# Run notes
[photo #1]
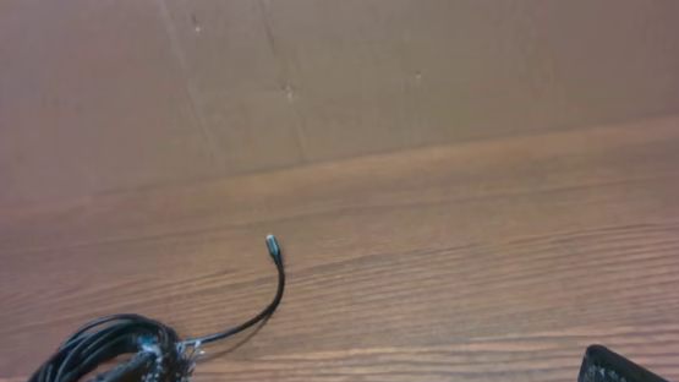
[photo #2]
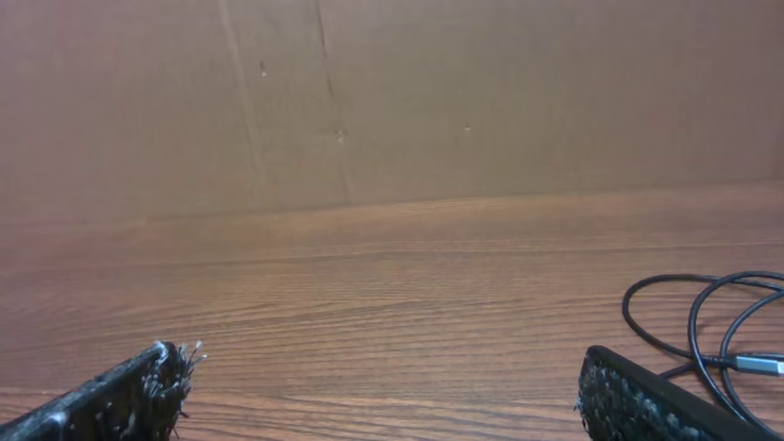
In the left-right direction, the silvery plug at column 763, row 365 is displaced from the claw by 9.9 inches right.
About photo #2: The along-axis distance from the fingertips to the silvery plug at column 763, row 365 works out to 5.1 inches.
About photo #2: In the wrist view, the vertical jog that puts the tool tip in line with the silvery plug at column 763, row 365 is 5.1 inches down.
